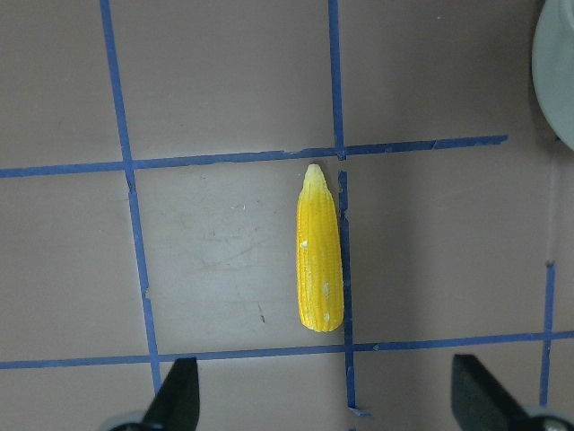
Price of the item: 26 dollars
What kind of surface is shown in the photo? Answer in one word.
Tiles

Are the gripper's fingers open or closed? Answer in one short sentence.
The gripper's fingers are open.

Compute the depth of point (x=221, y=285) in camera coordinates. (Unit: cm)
It's 49.4 centimeters away.

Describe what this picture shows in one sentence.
A toy-like yellow ear of corn lies on grey tiles marked with blue lines, with dark gripper fingers at the bottom edge and part of a pale round object at the upper right.

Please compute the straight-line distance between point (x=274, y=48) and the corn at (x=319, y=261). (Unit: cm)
The distance is about 23.1 centimeters.

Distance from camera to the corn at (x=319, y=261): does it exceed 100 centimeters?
No

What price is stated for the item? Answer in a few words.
26 dollars

